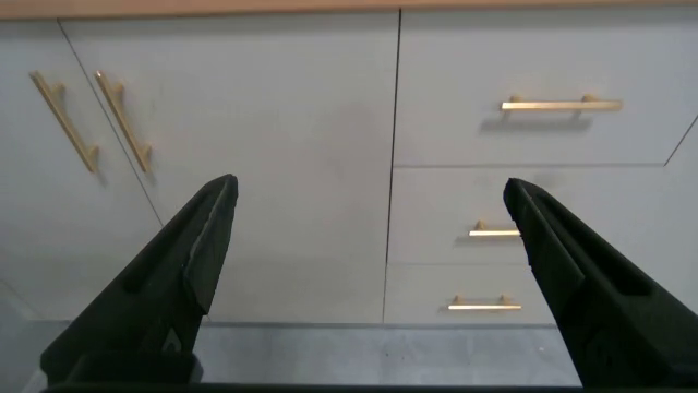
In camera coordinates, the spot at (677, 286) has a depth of 69 cm.
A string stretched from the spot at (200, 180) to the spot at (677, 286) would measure 91 cm.
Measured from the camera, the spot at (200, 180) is 54 cm away.
